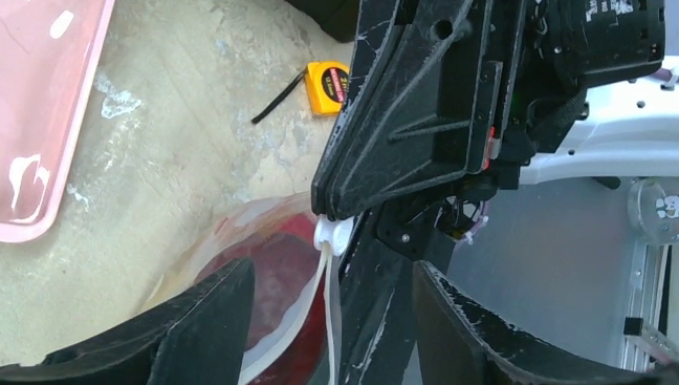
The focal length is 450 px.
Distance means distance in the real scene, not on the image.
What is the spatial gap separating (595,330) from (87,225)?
68.9cm

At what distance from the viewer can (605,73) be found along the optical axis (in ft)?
0.789

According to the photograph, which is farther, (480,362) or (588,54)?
(588,54)

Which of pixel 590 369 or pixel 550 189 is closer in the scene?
pixel 590 369

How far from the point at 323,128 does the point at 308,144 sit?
0.087 feet

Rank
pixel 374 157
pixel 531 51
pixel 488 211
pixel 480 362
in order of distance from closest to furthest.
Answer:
pixel 480 362 < pixel 374 157 < pixel 531 51 < pixel 488 211

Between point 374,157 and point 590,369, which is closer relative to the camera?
point 590,369

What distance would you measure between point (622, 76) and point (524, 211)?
0.412m

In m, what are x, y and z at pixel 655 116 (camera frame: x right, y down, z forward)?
(0.216, -0.052, 0.300)

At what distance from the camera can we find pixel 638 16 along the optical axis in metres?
0.218

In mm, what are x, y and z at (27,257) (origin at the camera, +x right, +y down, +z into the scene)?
(-227, 47, 335)

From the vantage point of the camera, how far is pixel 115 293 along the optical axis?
36.0 cm

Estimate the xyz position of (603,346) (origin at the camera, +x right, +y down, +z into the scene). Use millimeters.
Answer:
(403, 236, 673)

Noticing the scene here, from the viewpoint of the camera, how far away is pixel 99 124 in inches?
14.78

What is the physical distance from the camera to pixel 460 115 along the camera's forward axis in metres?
0.195

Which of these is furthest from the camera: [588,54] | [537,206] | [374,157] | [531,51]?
[537,206]

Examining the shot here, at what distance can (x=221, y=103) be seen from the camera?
0.433 metres

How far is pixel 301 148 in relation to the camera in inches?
18.52

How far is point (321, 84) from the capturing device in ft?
1.553

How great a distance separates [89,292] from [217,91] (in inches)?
8.08

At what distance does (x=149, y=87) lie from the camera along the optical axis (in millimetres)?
401

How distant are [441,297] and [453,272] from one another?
45.4 centimetres

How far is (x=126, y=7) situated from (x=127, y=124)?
0.107 meters
